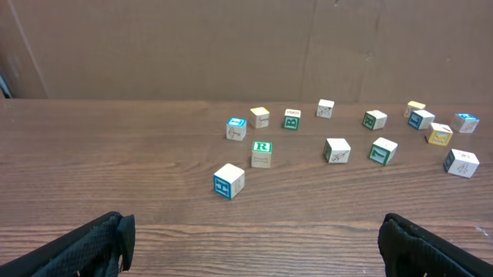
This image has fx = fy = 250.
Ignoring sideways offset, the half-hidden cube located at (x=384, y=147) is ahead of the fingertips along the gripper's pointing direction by 11.2 inches.
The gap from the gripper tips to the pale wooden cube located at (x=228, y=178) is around 9.0 inches.
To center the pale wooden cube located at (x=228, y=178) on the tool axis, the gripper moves 0.9 inches left and 4.5 inches down.
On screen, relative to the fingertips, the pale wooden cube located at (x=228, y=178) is higher.
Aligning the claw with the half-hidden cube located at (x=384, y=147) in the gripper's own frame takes 8.7 inches right and 4.6 inches down.
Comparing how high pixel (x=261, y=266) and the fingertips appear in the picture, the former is lower.
